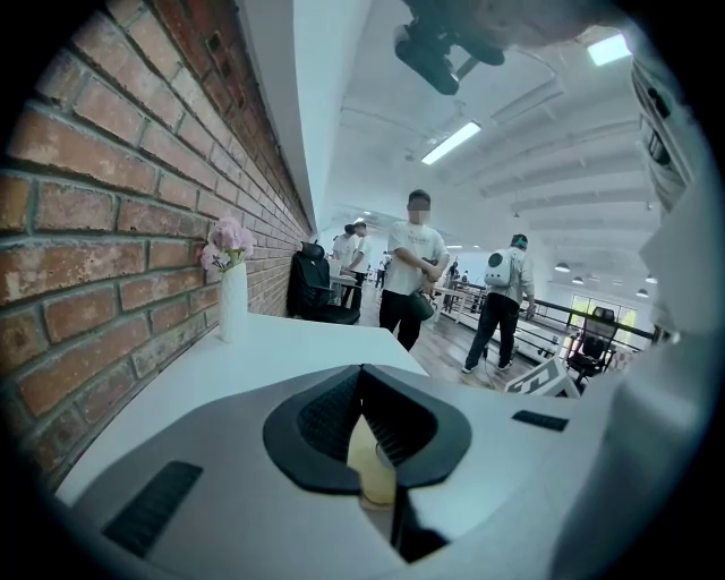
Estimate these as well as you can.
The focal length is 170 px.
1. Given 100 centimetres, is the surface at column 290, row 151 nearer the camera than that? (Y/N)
Y
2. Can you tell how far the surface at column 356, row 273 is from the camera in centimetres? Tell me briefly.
Approximately 275.5 centimetres.
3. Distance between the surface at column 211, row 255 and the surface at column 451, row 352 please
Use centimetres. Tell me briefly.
Best guess: 255.2 centimetres.
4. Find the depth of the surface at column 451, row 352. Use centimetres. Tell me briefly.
Somewhere near 207.4 centimetres.
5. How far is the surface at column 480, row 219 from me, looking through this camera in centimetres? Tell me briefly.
Roughly 363.3 centimetres.
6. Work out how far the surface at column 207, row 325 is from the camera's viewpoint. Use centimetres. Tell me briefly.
Maybe 35.9 centimetres.
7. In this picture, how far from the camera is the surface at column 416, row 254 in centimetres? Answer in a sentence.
The camera is 117.9 centimetres from the surface at column 416, row 254.
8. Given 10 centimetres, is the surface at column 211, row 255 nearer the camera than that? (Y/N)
N
